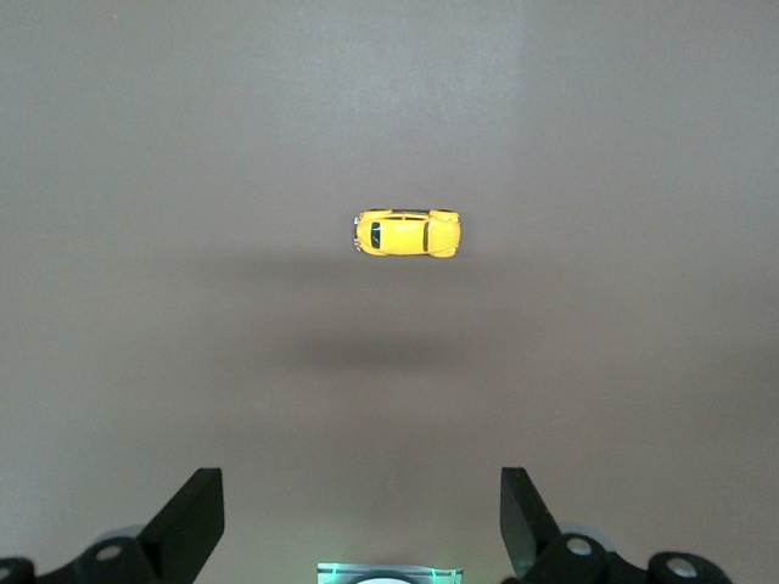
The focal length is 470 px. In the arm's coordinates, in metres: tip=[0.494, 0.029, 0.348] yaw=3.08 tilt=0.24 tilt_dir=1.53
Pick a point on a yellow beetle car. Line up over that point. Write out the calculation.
Yellow beetle car: pixel (385, 231)
Spot straight below the gripper: (380, 254)
Gap right in the image: about 0.005 m
Gap up in the image: about 0.024 m
Image right, in the arm's axes = (cos(yaw), sin(yaw)) = (cos(3.08), sin(3.08)) = (-0.998, 0.062)
Image up, in the arm's axes = (-sin(yaw), cos(yaw)) = (-0.062, -0.998)
Move = gap right * image right + gap up * image up = 0.005 * (-0.998, 0.062) + 0.024 * (-0.062, -0.998) = (-0.006, -0.024) m
Goal = tip + move = (0.494, 0.029) + (-0.006, -0.024) = (0.488, 0.005) m
Length of the move = sqrt((-0.006)^2 + (-0.024)^2) = 0.025 m
Lined up before the move (within 0.02 m)? 0.025 >= 0.02, so no
